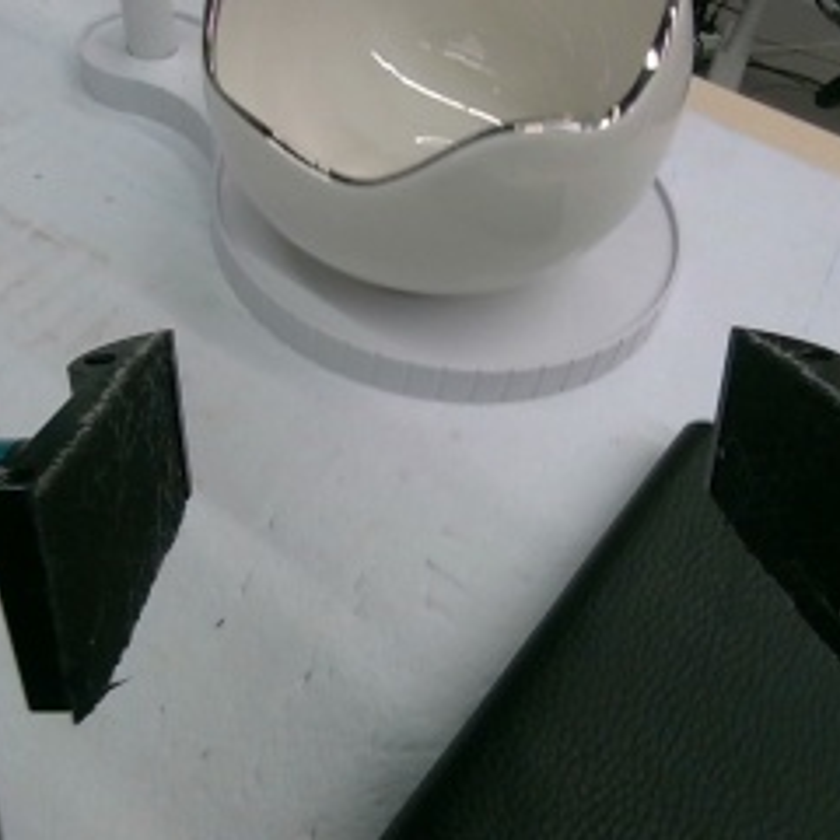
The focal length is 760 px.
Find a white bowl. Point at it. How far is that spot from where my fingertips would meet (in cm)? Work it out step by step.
Where the fingertips would meet: pixel (448, 463), depth ≈ 11.2 cm
White bowl: pixel (376, 110), depth ≈ 25.7 cm
Forward = object depth − fingertip depth = 25.7 − 11.2 = 14.5 cm
Right of the fingertips ≈ -1.3 cm
Down from the fingertips ≈ -11.1 cm
Distance = √(forward² + right² + down²) = √(14.5² + (-1.3)² + (-11.1)²) = 18.3 cm
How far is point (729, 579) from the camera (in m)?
0.187
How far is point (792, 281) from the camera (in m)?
0.286
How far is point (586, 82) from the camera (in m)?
0.217
